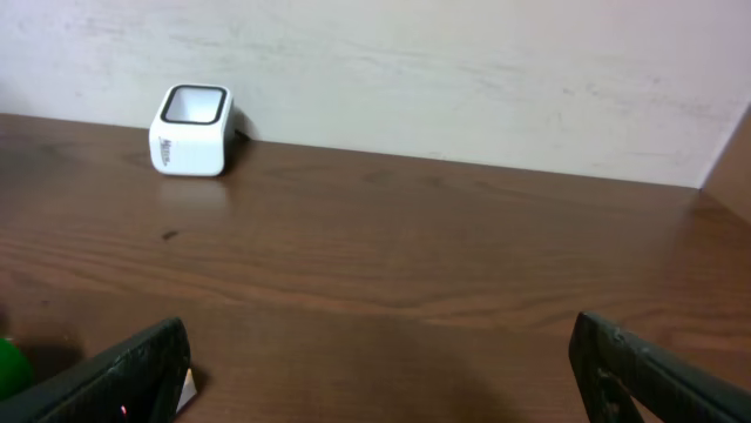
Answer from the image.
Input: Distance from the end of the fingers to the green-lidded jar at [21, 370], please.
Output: 23.7 centimetres
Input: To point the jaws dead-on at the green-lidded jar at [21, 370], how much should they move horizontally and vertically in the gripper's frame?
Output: left by 19.8 centimetres, down by 10.0 centimetres
